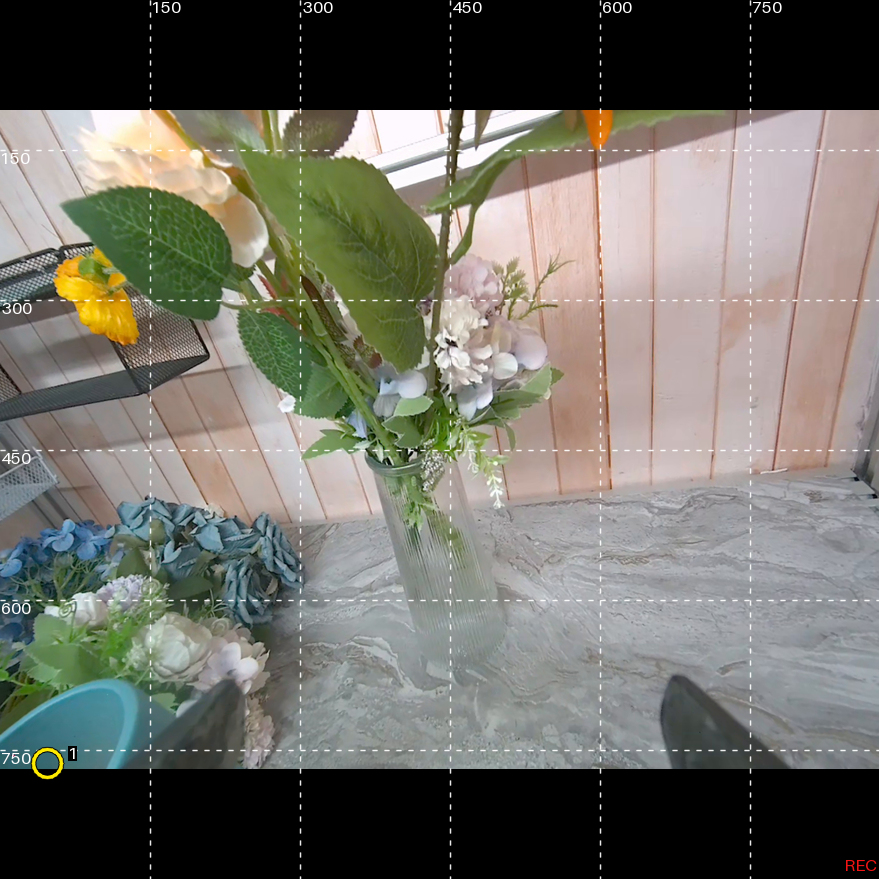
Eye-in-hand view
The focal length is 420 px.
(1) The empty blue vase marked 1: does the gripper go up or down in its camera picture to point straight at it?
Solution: Go down to aim at the empty blue vase marked 1.
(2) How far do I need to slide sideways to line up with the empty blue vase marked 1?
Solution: It comes to 15.8 cm left.
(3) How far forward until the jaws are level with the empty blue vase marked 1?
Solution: Around 4.0 cm to go.
